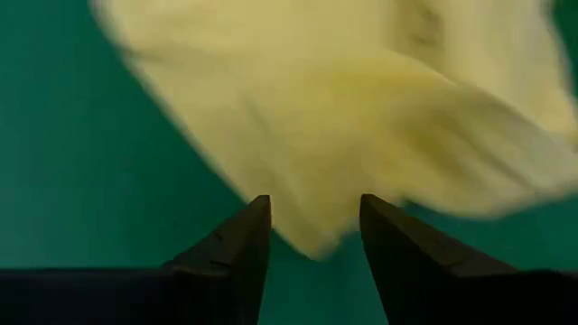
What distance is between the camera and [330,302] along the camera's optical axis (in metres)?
0.129

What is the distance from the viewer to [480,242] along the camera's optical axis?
0.457ft

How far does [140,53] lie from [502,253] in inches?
7.49

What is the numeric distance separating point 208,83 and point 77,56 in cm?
5.5

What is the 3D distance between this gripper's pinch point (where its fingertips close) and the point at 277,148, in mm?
37

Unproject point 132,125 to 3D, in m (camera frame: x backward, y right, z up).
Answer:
(-0.123, -0.066, 0.016)

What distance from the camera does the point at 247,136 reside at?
13.0cm

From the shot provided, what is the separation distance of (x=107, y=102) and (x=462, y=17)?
0.549ft

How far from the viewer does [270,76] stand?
0.133m

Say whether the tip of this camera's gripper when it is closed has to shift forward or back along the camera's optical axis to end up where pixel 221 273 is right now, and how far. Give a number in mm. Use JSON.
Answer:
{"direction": "back", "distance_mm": 54}

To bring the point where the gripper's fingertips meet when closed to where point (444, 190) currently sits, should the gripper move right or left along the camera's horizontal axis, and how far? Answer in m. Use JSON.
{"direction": "right", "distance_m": 0.061}

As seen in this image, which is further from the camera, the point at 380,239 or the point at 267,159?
the point at 267,159

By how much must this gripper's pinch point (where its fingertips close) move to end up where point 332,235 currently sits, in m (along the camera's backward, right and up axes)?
(-0.022, 0.009, -0.013)

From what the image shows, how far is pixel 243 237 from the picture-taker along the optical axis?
0.232 feet

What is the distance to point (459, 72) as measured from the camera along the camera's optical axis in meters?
0.140

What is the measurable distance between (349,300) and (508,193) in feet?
0.293

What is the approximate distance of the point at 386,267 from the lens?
85mm

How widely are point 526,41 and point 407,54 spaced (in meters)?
0.064

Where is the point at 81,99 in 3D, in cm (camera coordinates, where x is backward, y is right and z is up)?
(-12.1, -8.7, 2.7)

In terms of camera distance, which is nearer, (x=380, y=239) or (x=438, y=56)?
(x=380, y=239)

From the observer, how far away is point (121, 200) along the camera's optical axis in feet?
0.402

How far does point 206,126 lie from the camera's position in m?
0.128

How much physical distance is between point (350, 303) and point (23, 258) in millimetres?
138

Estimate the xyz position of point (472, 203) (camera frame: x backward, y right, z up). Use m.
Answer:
(-0.135, 0.085, -0.018)
